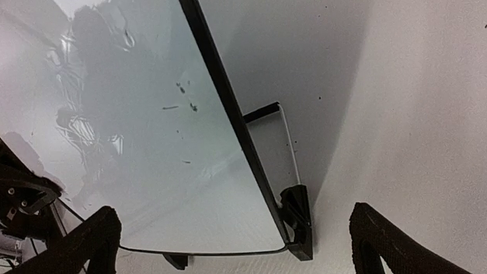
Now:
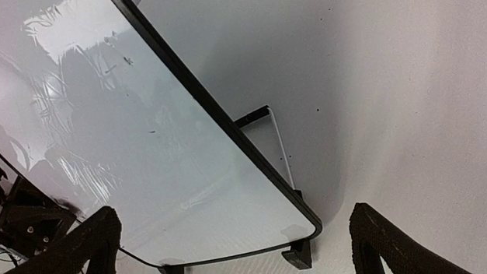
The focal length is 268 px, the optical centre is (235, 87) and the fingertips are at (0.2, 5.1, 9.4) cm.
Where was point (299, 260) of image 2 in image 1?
[301, 251]
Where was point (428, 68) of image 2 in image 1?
[418, 62]
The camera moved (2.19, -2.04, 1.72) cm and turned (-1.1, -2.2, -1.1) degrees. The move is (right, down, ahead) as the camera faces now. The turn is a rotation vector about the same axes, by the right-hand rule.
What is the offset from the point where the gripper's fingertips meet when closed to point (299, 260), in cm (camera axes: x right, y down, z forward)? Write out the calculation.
In image 1: (301, 251)
Lens distortion: too large to triangulate
Depth by eye ≈ 19.0 cm
Right of the camera ≈ 5.4 cm
Down from the camera ≈ 14.6 cm
Offset = (right, down, depth) − fingertips = (5.4, 14.6, 19.0) − (0.2, 5.1, 9.4) = (5.2, 9.5, 9.6) cm
Between the fingers? no
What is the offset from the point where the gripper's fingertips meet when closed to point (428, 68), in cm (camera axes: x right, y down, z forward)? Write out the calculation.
In image 1: (418, 62)
Lens distortion: too large to triangulate
Depth by eye ≈ 21.4 cm
Right of the camera ≈ 18.8 cm
Down from the camera ≈ -1.9 cm
Offset = (right, down, depth) − fingertips = (18.8, -1.9, 21.4) − (0.2, 5.1, 9.4) = (18.6, -7.0, 12.0) cm
Between the fingers? no
